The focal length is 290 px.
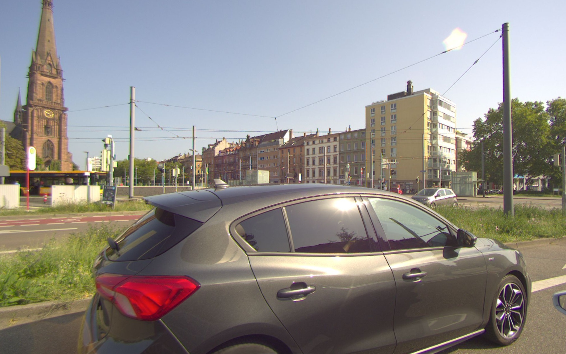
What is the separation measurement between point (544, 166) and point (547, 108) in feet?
41.6

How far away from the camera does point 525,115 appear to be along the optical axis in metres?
55.1

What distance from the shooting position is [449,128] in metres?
75.5

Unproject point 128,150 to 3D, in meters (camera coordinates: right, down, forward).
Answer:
(-9.48, -1.68, 17.59)

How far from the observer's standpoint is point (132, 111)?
17.7 m

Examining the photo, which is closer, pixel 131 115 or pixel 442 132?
pixel 131 115

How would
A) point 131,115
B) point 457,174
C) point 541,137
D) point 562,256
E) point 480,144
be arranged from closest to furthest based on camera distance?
point 562,256 → point 131,115 → point 457,174 → point 541,137 → point 480,144

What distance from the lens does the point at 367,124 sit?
78514mm

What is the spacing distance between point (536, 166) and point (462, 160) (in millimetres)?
13805

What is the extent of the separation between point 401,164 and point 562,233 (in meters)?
66.4

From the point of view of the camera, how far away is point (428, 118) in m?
70.2

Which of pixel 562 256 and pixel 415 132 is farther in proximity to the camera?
pixel 415 132

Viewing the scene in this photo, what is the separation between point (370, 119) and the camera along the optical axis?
3064 inches

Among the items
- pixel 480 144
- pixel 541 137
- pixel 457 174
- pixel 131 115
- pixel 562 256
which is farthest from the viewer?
pixel 480 144

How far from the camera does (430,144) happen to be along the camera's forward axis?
231ft

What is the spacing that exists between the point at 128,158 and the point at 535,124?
6911 centimetres

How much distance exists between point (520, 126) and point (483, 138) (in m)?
15.1

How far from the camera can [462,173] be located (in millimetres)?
51123

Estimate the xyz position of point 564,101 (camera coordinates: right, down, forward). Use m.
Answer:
(58.59, -15.55, 60.91)

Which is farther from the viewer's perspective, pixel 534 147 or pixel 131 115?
pixel 534 147

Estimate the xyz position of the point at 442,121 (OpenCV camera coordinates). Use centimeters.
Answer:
(3910, -1385, 7229)

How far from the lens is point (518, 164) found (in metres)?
60.3

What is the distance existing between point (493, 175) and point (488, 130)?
49.2 ft
